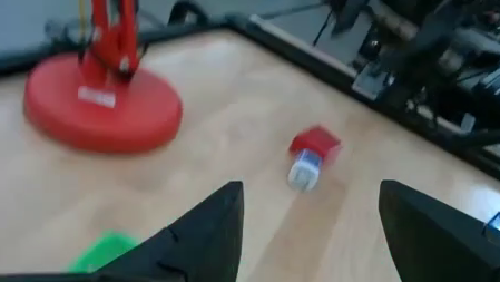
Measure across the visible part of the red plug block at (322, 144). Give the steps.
Actual size ≈ 5.7 cm
Endpoints: (296, 137), (339, 149)
Apparent size = √((339 − 296)² + (149 − 137)²) = 45 px
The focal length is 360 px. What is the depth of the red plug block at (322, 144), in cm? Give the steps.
Depth = focal length × actual size ÷ apparent size = 360 × 5.7 ÷ 45 = 45.6 cm
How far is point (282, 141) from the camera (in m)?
0.460
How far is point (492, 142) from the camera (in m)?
0.622
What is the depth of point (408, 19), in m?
0.384
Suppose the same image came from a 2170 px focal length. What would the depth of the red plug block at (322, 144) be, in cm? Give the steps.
Depth = focal length × actual size ÷ apparent size = 2170 × 5.7 ÷ 45 = 274.9 cm
